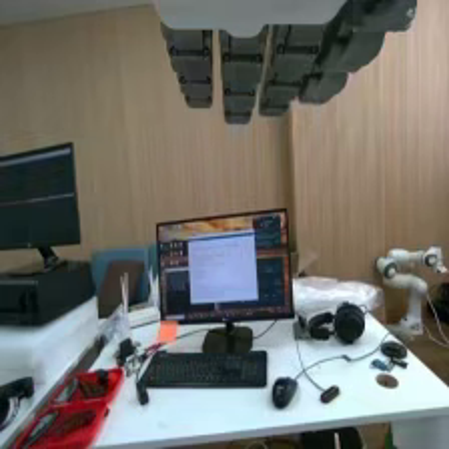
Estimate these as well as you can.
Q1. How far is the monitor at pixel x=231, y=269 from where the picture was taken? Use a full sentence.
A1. From the lens, the monitor at pixel x=231, y=269 is about 1086 millimetres away.

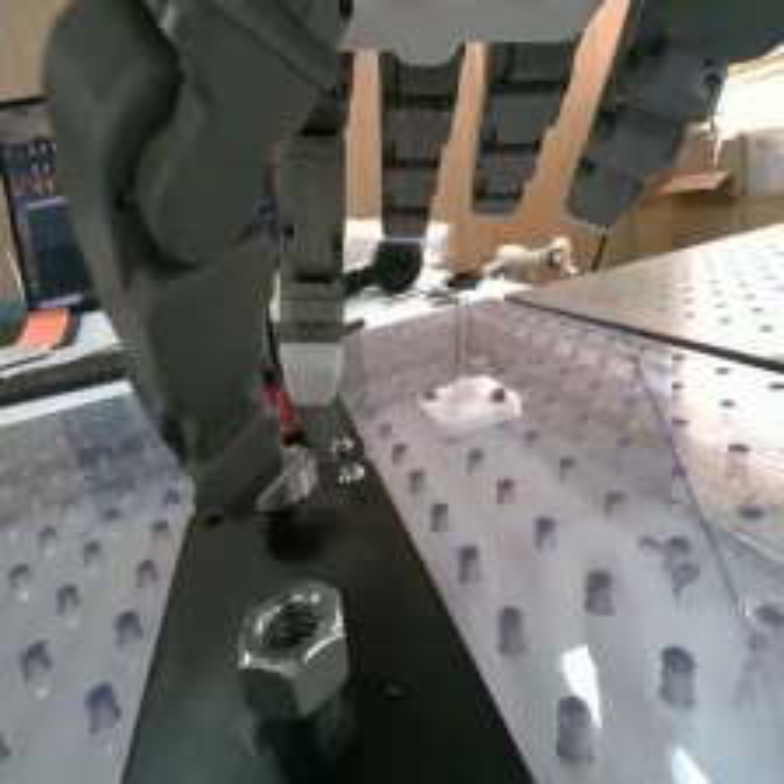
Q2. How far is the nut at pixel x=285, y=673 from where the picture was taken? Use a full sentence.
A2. From the lens, the nut at pixel x=285, y=673 is about 79 millimetres away.

